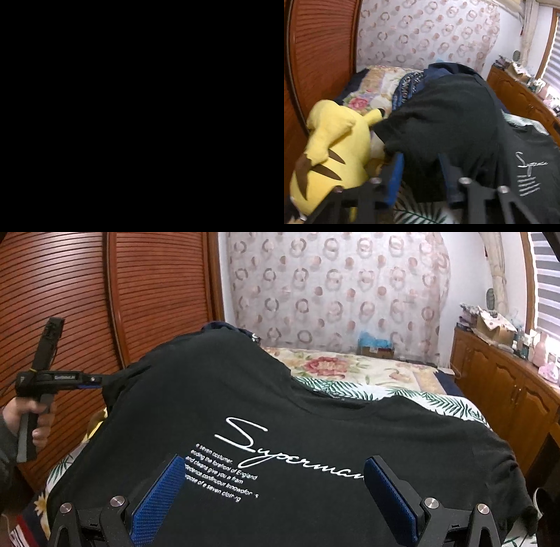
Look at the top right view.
Q: Are the camera and the surface at (504, 75) separated by more than 80 centimetres? True or false?
A: True.
Q: If I'm looking through this camera, how far away is the surface at (511, 92)?
A: 158.4 centimetres.
Q: Camera distance of the surface at (341, 126)?
A: 30.1 centimetres.
Q: camera to the surface at (404, 221) distance pls
A: 12.1 centimetres.
Q: Need depth of the surface at (365, 111) from the camera.
A: 58.4 centimetres.
Q: Please compare the surface at (368, 187) and the surface at (454, 216) and say which is nearer to the camera.
A: The surface at (368, 187).
